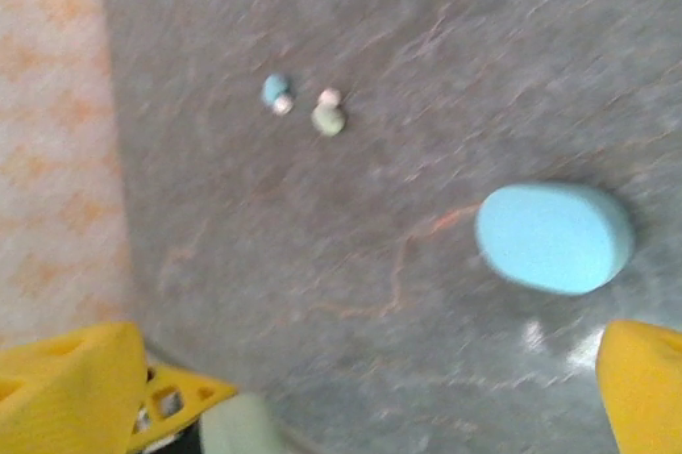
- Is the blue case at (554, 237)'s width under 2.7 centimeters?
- No
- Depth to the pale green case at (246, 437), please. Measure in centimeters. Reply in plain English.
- The z-distance from the camera to the pale green case at (246, 437) is 18 centimeters.
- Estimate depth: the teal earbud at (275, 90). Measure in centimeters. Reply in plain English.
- From the lens, the teal earbud at (275, 90) is about 35 centimeters away.
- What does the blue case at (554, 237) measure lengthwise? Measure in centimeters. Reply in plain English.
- The longest visible dimension of the blue case at (554, 237) is 6 centimeters.
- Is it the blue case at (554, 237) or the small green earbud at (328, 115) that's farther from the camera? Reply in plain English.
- Of the blue case at (554, 237) and the small green earbud at (328, 115), the one sitting further away is the small green earbud.
